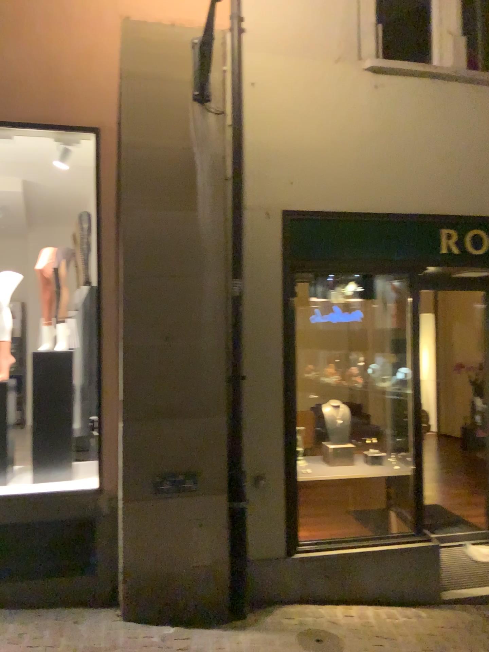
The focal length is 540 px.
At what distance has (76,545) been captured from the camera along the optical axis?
3.63m

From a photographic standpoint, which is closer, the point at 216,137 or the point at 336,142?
the point at 216,137

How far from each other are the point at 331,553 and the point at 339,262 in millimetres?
2115

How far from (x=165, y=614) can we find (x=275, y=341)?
191 centimetres

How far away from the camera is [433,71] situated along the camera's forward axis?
415 cm

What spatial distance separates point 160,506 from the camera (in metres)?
3.49

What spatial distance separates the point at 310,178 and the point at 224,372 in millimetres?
1548

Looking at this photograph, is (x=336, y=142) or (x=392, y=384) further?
(x=392, y=384)

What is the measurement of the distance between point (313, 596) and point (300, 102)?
11.7 ft

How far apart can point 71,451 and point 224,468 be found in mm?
1086

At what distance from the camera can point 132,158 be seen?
362 cm

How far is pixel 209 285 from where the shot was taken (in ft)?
12.0

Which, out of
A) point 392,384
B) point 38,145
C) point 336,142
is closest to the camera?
point 38,145

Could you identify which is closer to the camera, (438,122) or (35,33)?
(35,33)

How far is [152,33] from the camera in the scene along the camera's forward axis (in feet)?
12.1

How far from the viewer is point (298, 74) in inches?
155

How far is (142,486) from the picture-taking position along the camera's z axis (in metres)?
3.48

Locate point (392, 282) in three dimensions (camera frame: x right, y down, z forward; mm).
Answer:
(1148, -279, 4172)

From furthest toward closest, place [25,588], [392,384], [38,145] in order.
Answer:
[392,384] > [38,145] > [25,588]

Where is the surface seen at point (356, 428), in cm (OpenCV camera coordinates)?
(99, 95, 472)

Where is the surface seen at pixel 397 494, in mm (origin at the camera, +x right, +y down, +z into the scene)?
(1274, 1451, 4477)

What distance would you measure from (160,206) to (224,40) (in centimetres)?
125

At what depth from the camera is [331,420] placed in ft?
14.6
